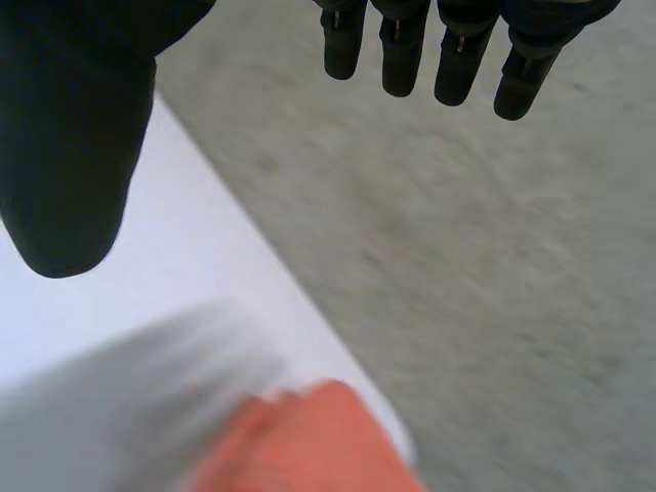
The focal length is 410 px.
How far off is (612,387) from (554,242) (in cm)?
19.9

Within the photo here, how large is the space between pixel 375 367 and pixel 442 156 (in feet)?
1.013

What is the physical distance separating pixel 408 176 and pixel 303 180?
148mm

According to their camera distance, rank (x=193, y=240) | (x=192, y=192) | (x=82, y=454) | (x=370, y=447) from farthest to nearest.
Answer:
(x=192, y=192), (x=193, y=240), (x=370, y=447), (x=82, y=454)

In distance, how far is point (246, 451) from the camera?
0.225m

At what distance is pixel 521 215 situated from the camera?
20.41 inches

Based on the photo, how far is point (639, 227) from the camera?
487 millimetres

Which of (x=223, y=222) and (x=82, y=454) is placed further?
(x=223, y=222)

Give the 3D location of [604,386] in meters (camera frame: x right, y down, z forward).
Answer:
(0.357, 0.184, 0.510)

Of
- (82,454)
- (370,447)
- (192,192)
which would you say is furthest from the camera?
(192,192)

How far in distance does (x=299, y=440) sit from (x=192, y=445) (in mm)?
69

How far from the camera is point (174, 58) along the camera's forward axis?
0.617m

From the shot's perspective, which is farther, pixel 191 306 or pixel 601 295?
pixel 601 295

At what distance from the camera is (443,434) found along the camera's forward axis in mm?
564

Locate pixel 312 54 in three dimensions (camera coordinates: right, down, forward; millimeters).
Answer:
(-17, -264, 566)

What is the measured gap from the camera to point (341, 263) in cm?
58.0

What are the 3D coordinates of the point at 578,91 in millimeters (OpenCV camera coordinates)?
(313, -186, 492)

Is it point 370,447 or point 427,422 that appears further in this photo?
point 427,422

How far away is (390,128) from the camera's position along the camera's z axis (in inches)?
21.62

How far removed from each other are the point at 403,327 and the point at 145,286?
36.6 cm

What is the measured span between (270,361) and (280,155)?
1.025ft

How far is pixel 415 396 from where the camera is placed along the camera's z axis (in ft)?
1.868

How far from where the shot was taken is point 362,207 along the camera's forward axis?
1.859 feet
